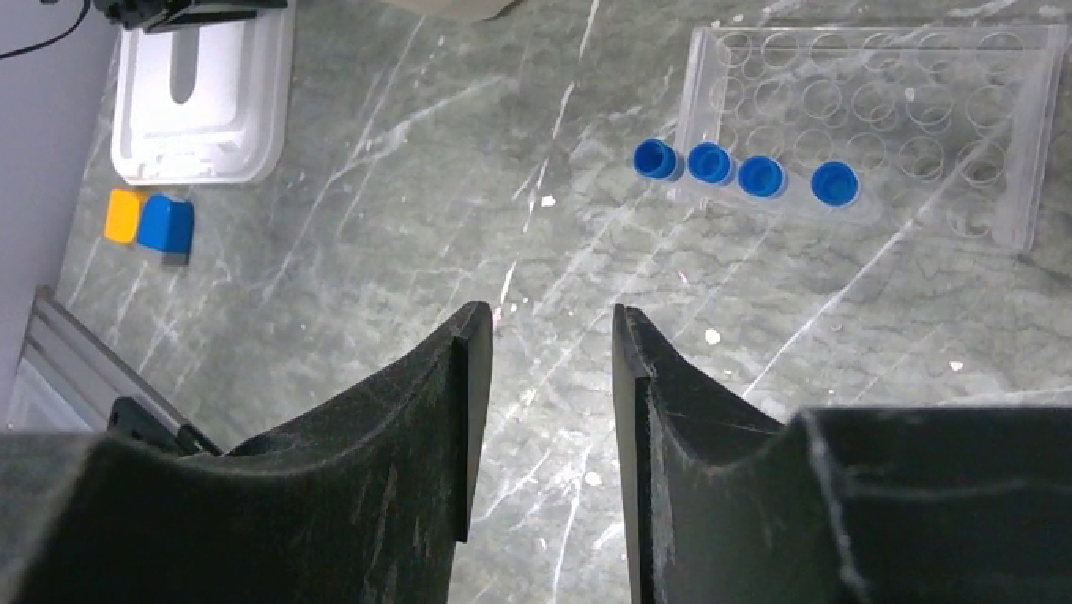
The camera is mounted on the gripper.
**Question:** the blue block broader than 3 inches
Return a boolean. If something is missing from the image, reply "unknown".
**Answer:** False

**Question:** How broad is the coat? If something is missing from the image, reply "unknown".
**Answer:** unknown

